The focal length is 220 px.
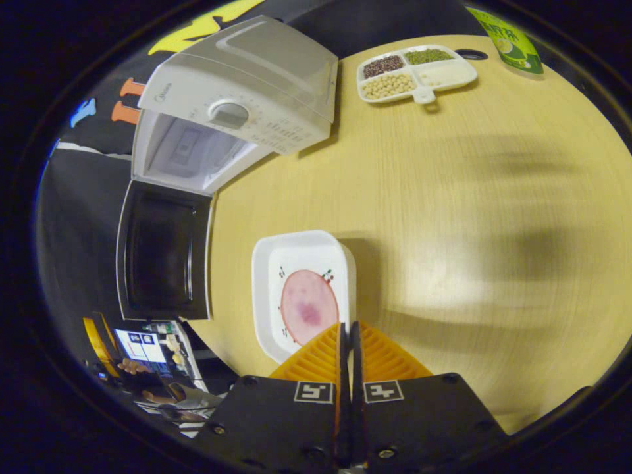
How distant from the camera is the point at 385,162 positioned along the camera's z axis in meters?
0.189

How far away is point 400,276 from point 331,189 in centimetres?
13.1

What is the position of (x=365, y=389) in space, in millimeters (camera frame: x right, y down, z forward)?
(16, 65, 57)

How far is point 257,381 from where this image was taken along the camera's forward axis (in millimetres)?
63

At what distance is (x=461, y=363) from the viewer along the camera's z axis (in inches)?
4.34

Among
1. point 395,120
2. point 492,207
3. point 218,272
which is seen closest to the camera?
point 492,207

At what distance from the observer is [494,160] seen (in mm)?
117

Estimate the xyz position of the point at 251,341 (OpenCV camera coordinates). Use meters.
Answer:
(-0.117, 0.201, 0.310)

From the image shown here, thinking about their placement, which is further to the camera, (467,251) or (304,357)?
(467,251)

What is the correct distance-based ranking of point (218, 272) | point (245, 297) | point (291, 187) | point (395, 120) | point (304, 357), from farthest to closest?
point (218, 272), point (245, 297), point (291, 187), point (395, 120), point (304, 357)

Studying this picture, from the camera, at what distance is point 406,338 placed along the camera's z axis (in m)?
0.150

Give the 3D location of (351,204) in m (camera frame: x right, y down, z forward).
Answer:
(0.036, -0.038, 0.211)

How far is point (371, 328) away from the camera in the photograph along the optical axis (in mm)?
127

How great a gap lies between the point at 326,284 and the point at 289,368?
0.336 feet

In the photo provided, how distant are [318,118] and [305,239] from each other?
0.536ft

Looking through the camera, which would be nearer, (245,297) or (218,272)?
(245,297)

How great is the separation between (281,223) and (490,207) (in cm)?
24.4

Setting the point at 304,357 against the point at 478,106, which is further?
the point at 478,106

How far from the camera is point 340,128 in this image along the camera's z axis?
0.237m

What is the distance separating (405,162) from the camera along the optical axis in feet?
0.574

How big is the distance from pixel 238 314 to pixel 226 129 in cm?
33.2

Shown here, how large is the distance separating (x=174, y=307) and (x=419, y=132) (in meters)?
0.556

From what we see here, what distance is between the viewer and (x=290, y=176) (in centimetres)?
28.5
